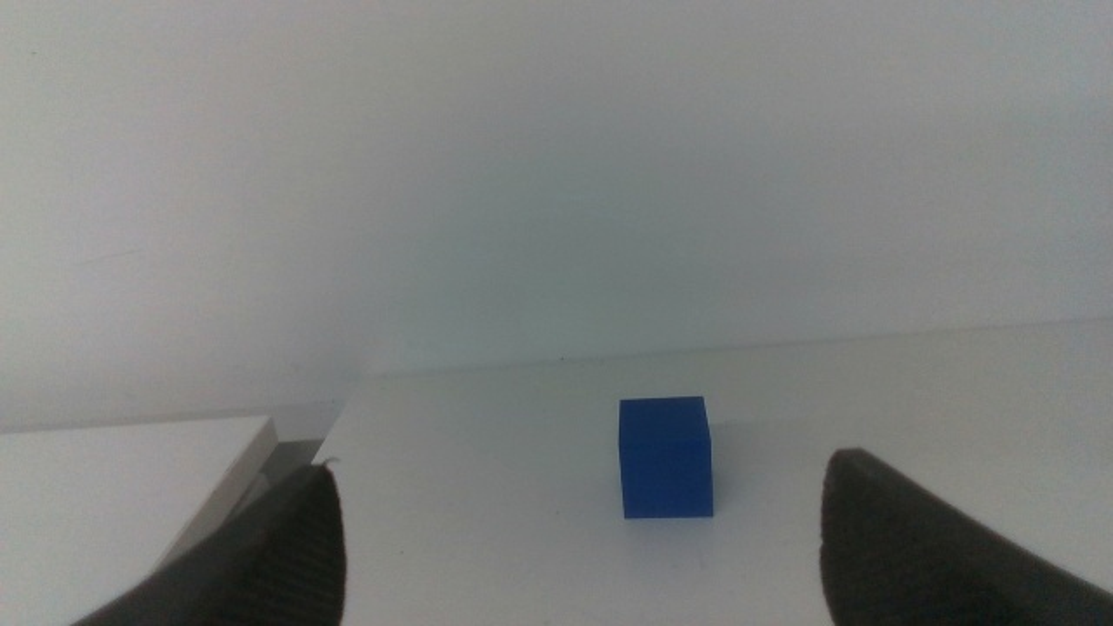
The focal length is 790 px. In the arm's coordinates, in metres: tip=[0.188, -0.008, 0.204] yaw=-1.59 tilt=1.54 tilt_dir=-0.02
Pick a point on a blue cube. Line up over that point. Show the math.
Blue cube: pixel (663, 423)
Where the gripper would land: below the image
Offset right in the image ≈ 0.047 m
Offset up in the image ≈ 0.289 m
Image right, in the arm's axes = (cos(yaw), sin(yaw)) = (cos(-1.59), sin(-1.59)) = (-0.019, -1.000)
Image up, in the arm's axes = (-sin(yaw), cos(yaw)) = (1.000, -0.019)
Move = offset right * image right + offset up * image up = 0.047 * (-0.019, -1.000) + 0.289 * (1.000, -0.019) = (0.288, -0.052) m
Goal = tip + move = (0.188, -0.008) + (0.288, -0.052) = (0.476, -0.060) m
Length of the move = sqrt(0.288^2 + (-0.052)^2) = 0.293 m
Lined up already (within 0.02 m)? 0.293 >= 0.02, so no
